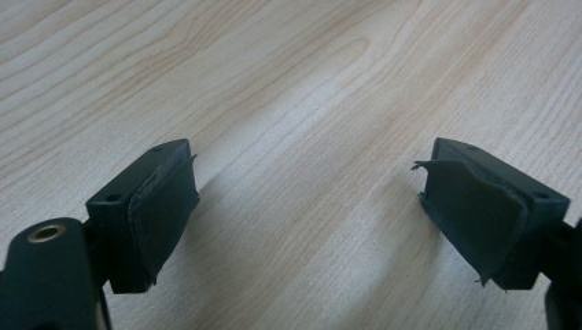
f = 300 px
Input: Camera distance of the spot at 232,307?
Output: 0.093 m
Input: how far the spot at 435,61 from the spot at 419,201
Output: 0.066 m
Input: Which is the more faraway one, the spot at 419,201 or the spot at 435,61?
Output: the spot at 435,61
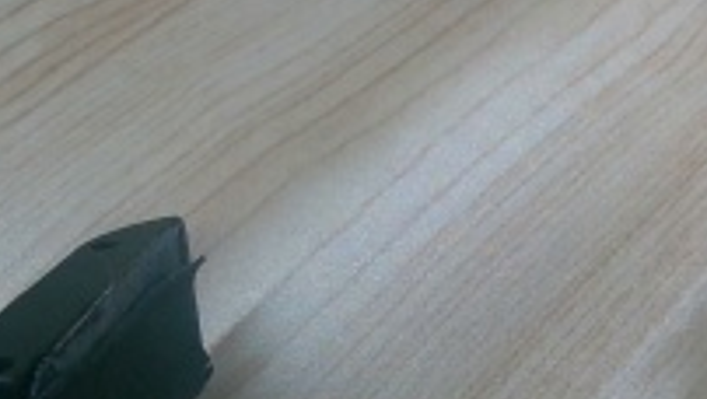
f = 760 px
Input: Camera distance of the spot at 337,239?
Output: 0.115 m
Input: how far the spot at 386,351 from the spot at 215,176
Output: 0.040 m
